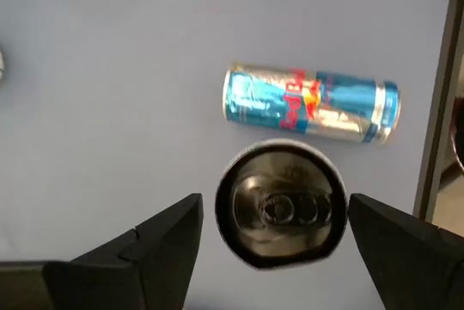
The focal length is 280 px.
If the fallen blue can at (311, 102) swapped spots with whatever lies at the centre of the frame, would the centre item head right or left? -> Right.
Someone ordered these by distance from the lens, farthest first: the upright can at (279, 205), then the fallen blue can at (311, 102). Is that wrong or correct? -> Wrong.
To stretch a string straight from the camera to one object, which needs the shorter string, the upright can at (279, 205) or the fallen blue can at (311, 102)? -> The upright can.
